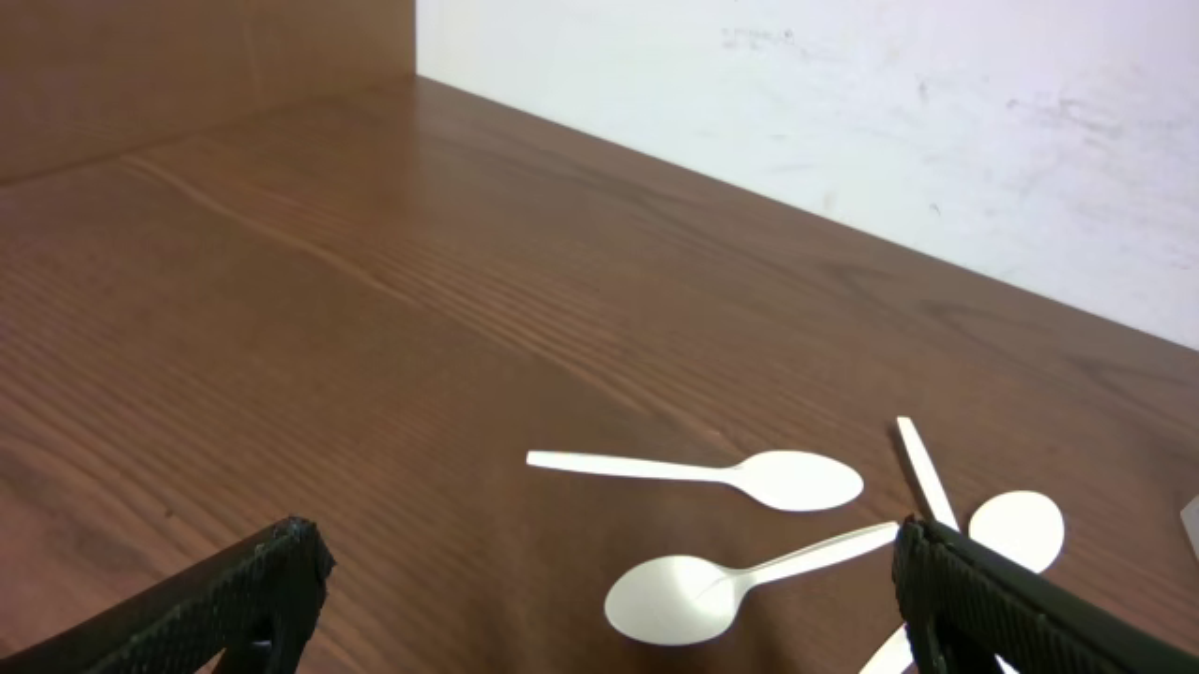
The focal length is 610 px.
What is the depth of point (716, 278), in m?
0.471
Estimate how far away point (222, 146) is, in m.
0.505
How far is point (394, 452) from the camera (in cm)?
29.5
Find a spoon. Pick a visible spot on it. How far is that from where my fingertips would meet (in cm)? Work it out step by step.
Where the fingertips would meet: pixel (596, 552), depth ≈ 9.5 cm
Spoon: pixel (797, 480), depth ≈ 31.1 cm
Forward = object depth - fingertip depth = 31.1 - 9.5 = 21.6 cm
Right of the fingertips ≈ 10.0 cm
Down from the fingertips ≈ 3.9 cm
Straight-line distance = √(forward² + right² + down²) = √(21.6² + 10.0² + 3.9²) = 24.1 cm
